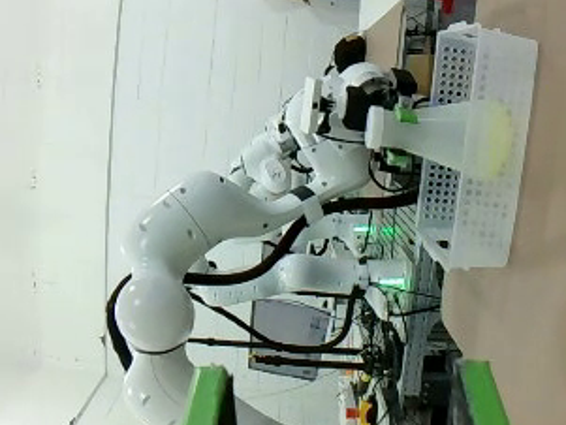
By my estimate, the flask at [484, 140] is 0.7 m from the camera.
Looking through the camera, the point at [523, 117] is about 0.7 m away.
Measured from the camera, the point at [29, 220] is 4.5 m away.
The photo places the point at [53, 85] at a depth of 4.3 m.
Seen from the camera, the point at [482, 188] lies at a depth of 0.8 m.
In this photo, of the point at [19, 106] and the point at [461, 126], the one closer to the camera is the point at [461, 126].
